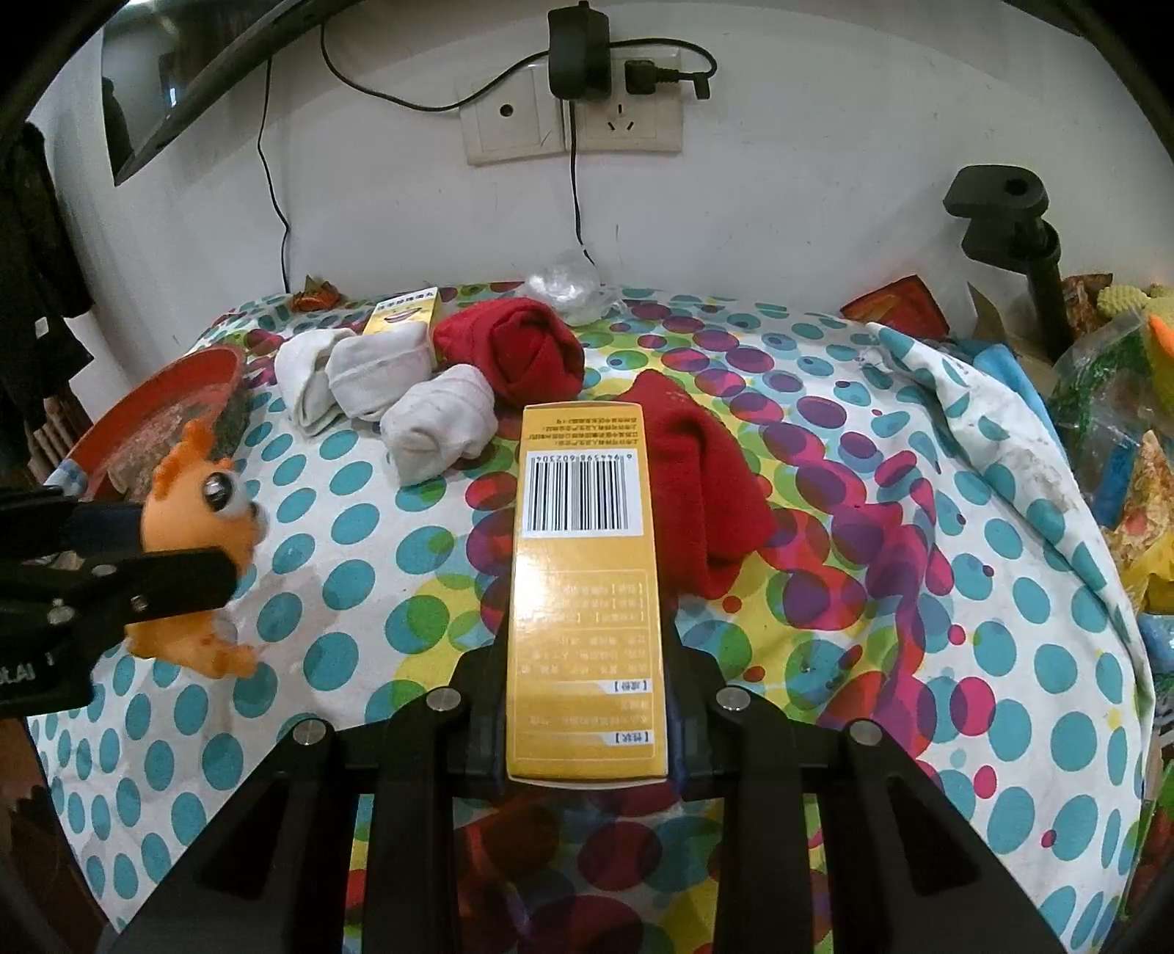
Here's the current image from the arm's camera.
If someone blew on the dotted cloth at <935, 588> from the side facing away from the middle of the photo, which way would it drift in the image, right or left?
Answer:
left
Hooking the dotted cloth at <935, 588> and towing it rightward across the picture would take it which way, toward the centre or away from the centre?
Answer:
away from the centre
